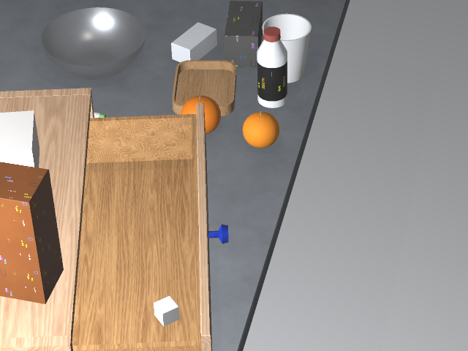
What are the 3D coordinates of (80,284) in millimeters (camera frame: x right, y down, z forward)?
(-216, 153, 1885)

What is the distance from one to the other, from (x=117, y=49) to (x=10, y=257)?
38.48 inches

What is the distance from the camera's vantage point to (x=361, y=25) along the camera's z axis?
379.0 centimetres

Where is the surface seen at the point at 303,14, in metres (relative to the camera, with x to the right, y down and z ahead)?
(0.138, -0.317, 2.653)

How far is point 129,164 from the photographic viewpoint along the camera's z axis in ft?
6.843

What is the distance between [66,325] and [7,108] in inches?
18.36

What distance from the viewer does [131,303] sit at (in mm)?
1854

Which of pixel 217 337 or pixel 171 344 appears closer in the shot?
pixel 171 344

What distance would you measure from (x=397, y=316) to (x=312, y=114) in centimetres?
68.5

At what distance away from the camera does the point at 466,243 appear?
3.089 meters

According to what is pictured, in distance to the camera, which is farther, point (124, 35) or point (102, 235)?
point (124, 35)

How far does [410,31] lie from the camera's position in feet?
12.330

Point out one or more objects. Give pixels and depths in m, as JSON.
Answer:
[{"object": "block", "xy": [19, 138], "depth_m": 1.839}, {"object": "tray", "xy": [205, 83], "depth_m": 2.479}]

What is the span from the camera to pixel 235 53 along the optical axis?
8.216ft

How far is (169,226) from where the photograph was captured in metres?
1.974

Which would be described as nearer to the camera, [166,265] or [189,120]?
[166,265]

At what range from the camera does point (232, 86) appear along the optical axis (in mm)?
2440

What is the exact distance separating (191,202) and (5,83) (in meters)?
0.643
